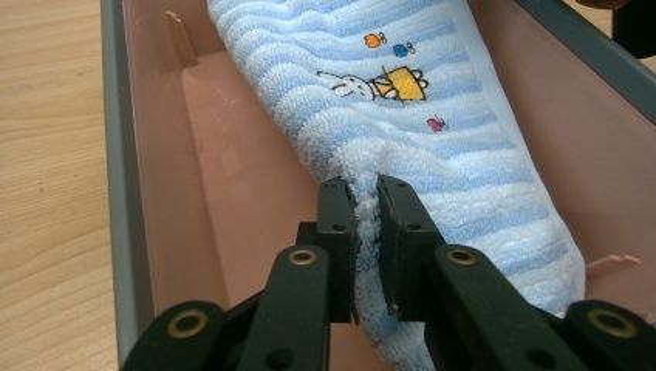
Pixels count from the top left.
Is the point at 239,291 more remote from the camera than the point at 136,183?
yes
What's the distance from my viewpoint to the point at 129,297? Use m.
about 0.080 m
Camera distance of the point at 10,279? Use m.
about 0.170 m
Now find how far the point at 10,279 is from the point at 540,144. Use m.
about 0.280 m
